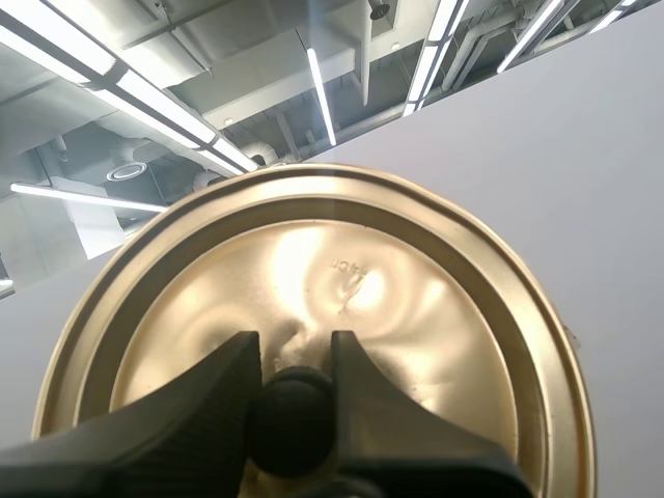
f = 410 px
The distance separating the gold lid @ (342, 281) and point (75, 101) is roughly 2095 mm.
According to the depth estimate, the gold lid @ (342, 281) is 141 mm from the camera.
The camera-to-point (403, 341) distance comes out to 137 mm.
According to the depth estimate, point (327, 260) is 144 mm from the camera.
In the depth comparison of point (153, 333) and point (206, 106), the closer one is point (153, 333).
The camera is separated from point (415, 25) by 2348 mm.
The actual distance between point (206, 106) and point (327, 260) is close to 2409 mm.
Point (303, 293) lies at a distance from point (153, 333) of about 57 mm.
